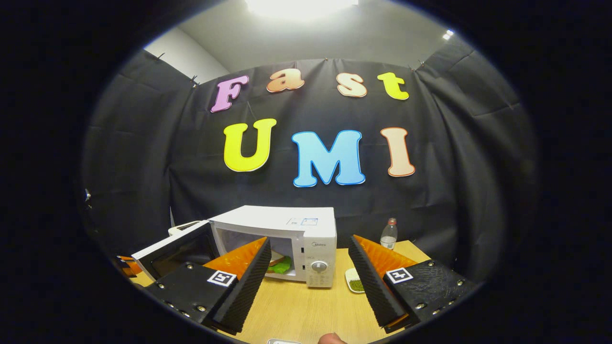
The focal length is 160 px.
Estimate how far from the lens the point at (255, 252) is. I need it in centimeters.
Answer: The depth is 11.1 centimeters.
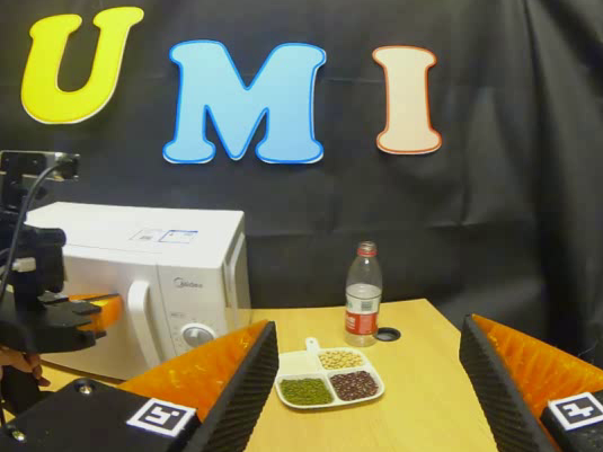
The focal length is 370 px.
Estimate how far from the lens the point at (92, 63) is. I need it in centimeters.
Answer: The depth is 64.6 centimeters.
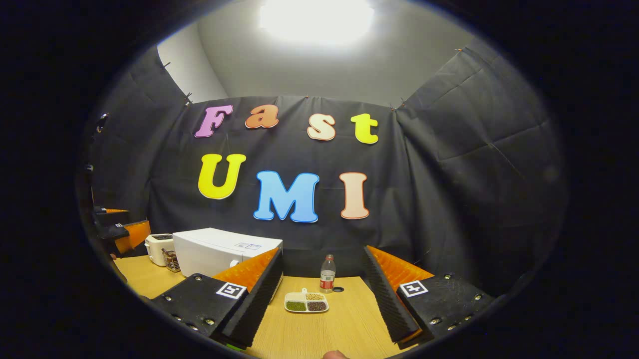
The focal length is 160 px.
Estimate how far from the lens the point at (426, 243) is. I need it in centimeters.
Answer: The depth is 64.9 centimeters.
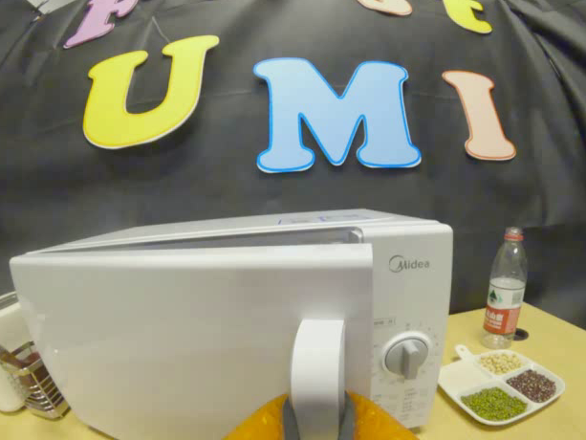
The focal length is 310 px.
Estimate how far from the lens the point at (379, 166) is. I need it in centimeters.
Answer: The depth is 64.4 centimeters.
